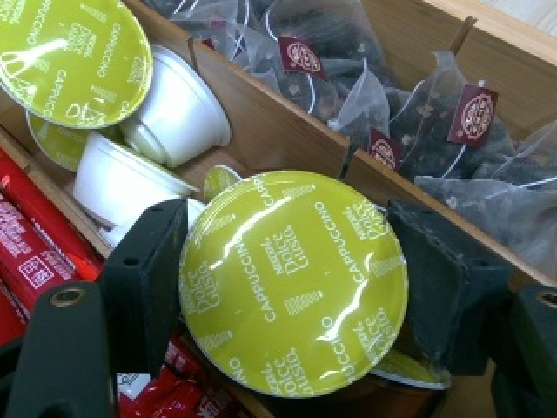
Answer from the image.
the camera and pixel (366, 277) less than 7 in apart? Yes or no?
Yes.

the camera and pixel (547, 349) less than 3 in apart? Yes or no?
Yes.

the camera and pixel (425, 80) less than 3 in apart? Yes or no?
No.

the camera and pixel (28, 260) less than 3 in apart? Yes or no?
No.

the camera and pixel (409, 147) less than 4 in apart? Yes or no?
No.

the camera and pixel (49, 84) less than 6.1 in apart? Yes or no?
Yes.

